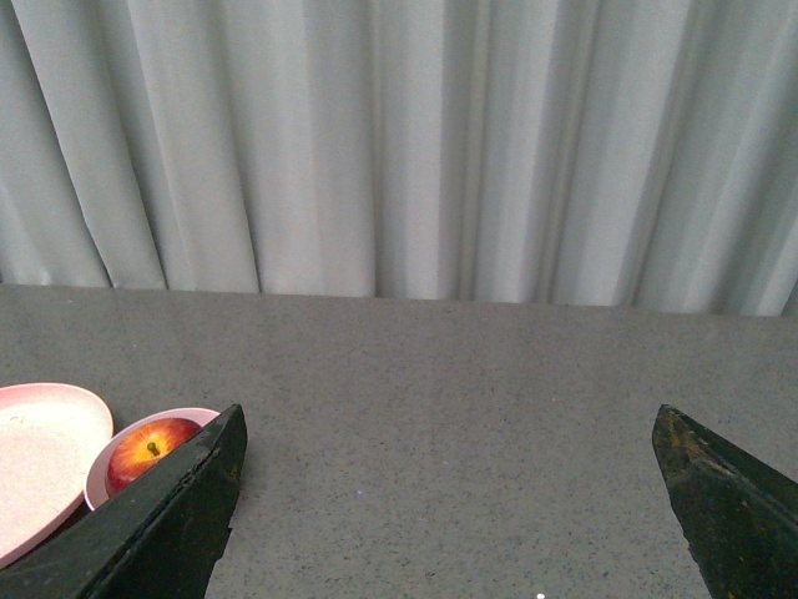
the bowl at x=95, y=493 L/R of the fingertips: left
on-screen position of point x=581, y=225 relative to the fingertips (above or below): above
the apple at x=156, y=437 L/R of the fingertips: left
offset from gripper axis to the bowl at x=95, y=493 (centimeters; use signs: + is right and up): -25.4, -26.1
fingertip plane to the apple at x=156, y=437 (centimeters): 22.5
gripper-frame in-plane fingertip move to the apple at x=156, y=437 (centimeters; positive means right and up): -21.2, -23.2
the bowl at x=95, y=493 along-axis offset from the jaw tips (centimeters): 19.1
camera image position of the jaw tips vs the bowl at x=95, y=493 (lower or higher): higher
